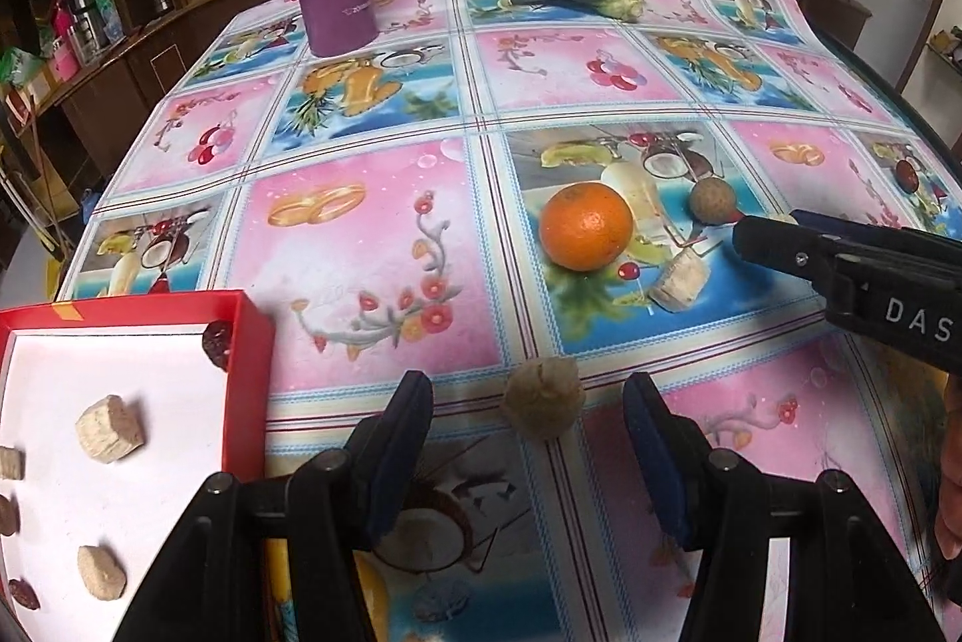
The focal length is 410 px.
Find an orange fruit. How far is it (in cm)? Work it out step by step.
Pixel: (585, 223)
Edges: (551, 260), (618, 193)
Apparent size = √((618 − 551)² + (260 − 193)²) = 95 px
Real size ≈ 3.5 cm
Distance from the camera = focal length × real size ÷ apparent size = 410 × 3.5 ÷ 95 = 15.1 cm
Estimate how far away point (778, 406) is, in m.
0.13
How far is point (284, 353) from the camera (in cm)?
13.9
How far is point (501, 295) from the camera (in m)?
0.16
